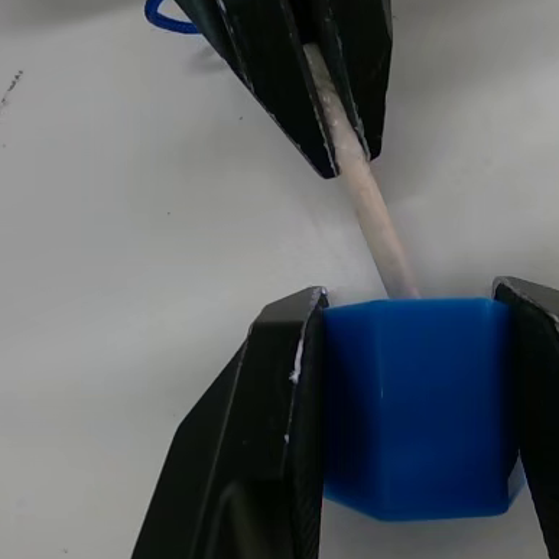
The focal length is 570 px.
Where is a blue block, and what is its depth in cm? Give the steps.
Position in the image: (418, 402)
Edge pixels: (416, 299), (425, 518)
Span in pixels = sqrt((425 - 416)**2 + (518 - 299)**2) = 219 px
Actual span ~ 3.0 cm
Depth = focal length * actual span / span in pixels = 570 * 3.0 / 219 = 7.8 cm
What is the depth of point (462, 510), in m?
0.076
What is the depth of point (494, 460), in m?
0.078
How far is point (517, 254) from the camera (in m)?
0.105
